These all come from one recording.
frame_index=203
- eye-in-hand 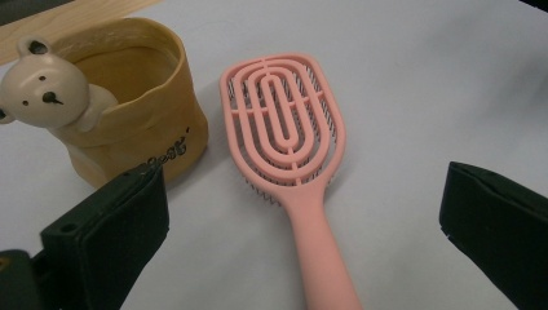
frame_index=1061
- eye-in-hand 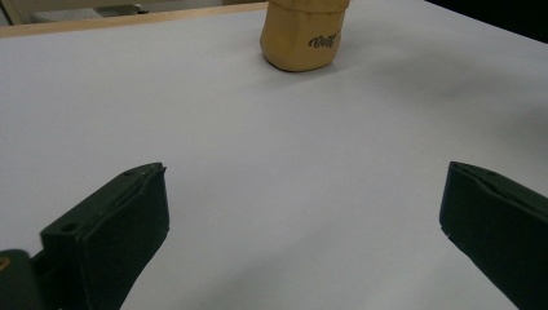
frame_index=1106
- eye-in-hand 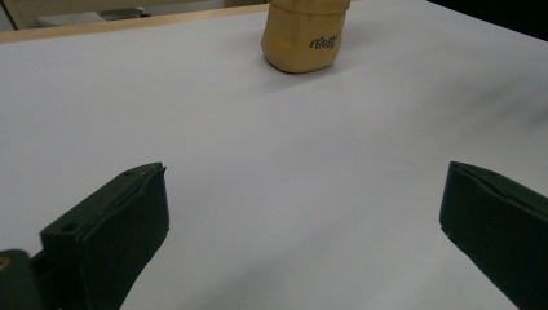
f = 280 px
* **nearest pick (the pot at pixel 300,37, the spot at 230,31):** pot at pixel 300,37
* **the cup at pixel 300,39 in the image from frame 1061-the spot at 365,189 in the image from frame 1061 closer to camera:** spot at 365,189 in the image from frame 1061
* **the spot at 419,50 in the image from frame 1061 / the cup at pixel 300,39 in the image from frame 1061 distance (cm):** 20.9
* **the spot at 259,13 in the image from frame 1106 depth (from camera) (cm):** 42.6
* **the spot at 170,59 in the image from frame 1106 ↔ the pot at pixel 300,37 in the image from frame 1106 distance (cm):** 13.6
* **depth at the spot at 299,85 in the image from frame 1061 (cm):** 27.3
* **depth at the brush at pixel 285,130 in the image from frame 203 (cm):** 18.3
